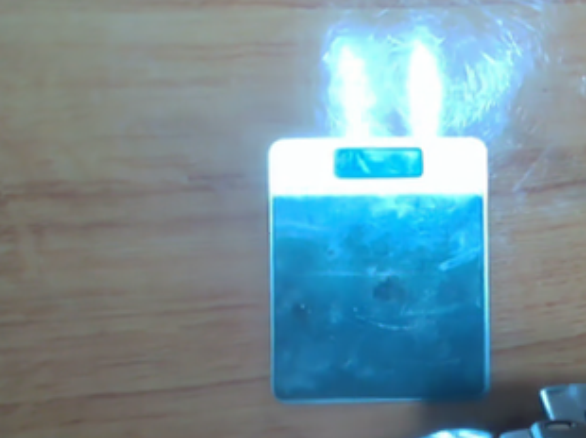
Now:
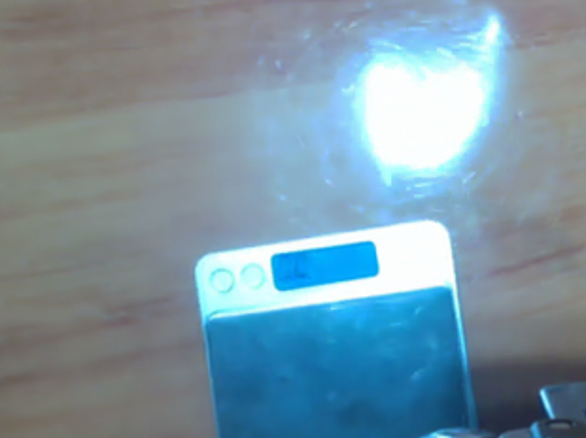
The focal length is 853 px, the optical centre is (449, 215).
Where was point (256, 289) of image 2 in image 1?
[318, 175]
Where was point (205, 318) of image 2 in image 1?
[271, 193]
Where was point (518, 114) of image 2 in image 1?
[559, 58]
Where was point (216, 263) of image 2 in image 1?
[286, 148]
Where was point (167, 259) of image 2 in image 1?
[242, 140]
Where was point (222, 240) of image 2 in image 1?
[290, 129]
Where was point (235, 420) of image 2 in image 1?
[286, 281]
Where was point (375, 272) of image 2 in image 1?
[419, 175]
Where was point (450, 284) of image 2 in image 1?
[482, 194]
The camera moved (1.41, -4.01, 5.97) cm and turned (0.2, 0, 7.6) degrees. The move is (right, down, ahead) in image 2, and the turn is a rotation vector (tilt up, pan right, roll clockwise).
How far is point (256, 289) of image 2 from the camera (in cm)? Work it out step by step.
Same point in image 1: (318, 175)
Lens distortion: small
Without the rotation = (318, 175) rotated by (-0.2, 0, -7.6) degrees = (314, 196)
Parallax in y = 196 − 289 = -93 px
Pixels from centre = 196 − 215 = -19 px
Depth = (focal length × move down − pixels from centre × move ahead) / parallax = (853 × (-4.01) − (-19) × 5.97) / (-93) = (-3420.53 − (-113.43)) / (-93) = -3307.1 / (-93) = 35.6 cm
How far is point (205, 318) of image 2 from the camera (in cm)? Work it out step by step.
Same point in image 1: (271, 193)
Lens distortion: small
Without the rotation = (271, 193) rotated by (-0.2, 0, -7.6) degrees = (270, 220)
Parallax in y = 220 − 318 = -98 px
Pixels from centre = 220 − 215 = 5 px
Depth = (focal length × move down − pixels from centre × move ahead) / parallax = (853 × (-4.01) − 5 × 5.97) / (-98) = (-3420.53 − 29.85) / (-98) = -3450.38 / (-98) = 35.2 cm
